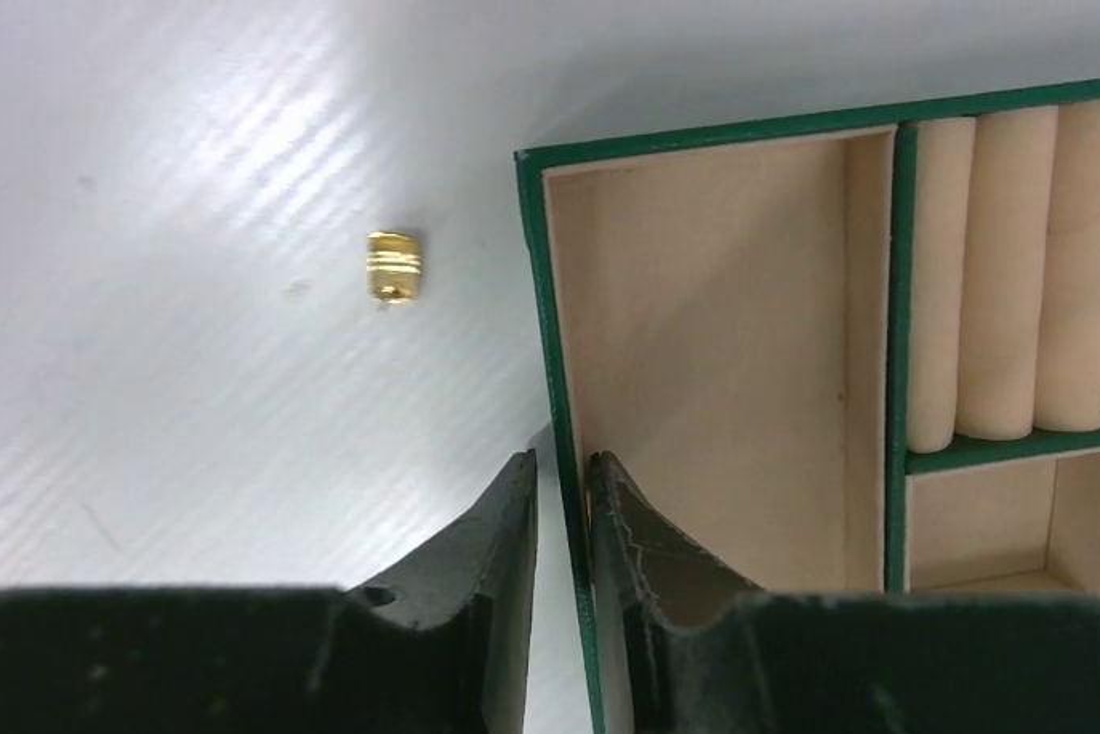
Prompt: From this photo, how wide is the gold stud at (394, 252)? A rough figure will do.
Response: 1 centimetre

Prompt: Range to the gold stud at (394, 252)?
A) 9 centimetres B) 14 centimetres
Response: B

